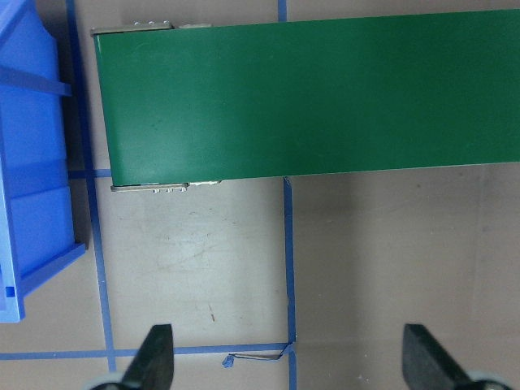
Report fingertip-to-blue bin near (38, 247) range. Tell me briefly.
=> About 333 millimetres from the blue bin.
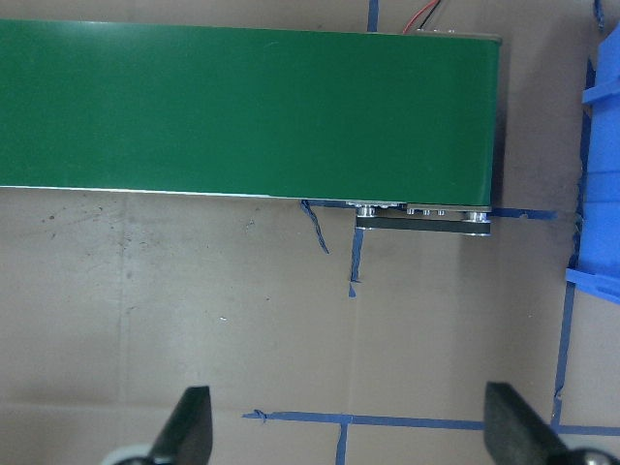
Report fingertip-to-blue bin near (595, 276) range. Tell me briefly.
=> About 387 millimetres from the blue bin.
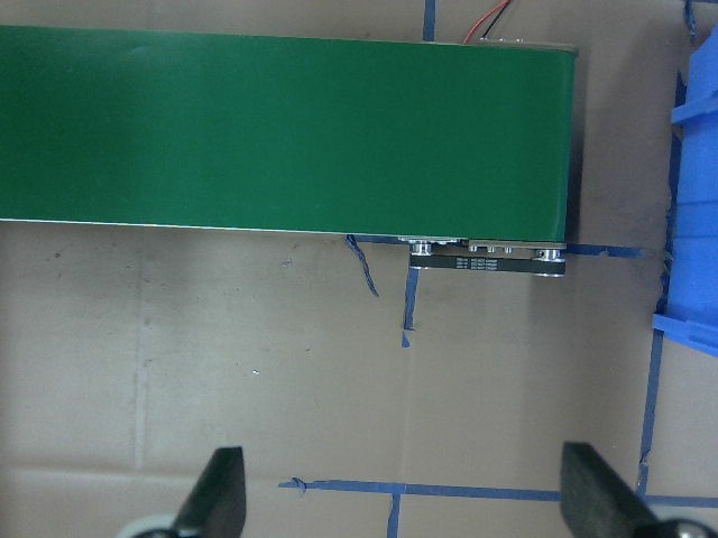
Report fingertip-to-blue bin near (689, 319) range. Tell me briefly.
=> About 396 millimetres from the blue bin.
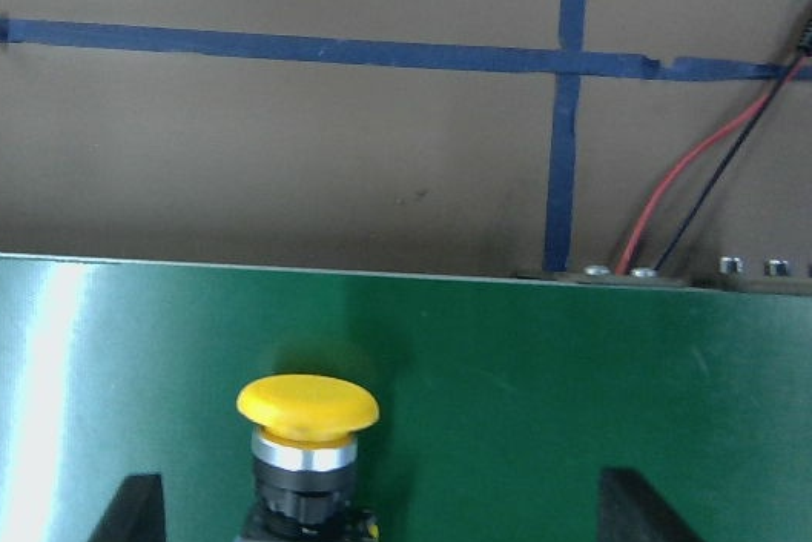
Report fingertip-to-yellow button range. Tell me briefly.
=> About 46 millimetres from the yellow button.
